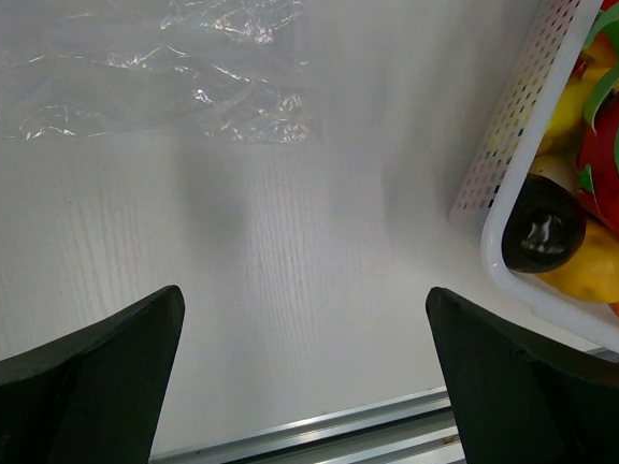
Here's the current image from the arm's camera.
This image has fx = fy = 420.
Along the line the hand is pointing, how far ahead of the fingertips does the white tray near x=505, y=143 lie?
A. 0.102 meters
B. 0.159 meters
B. 0.159 meters
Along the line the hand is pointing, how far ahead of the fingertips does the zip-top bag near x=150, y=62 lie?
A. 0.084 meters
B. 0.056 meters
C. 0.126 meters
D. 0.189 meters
D. 0.189 meters
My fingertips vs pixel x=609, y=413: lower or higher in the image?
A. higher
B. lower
A. higher
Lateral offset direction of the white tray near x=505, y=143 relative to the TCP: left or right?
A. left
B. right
B. right
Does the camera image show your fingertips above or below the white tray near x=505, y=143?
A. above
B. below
B. below
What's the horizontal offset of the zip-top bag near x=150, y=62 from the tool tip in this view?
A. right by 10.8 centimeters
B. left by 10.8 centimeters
B. left by 10.8 centimeters
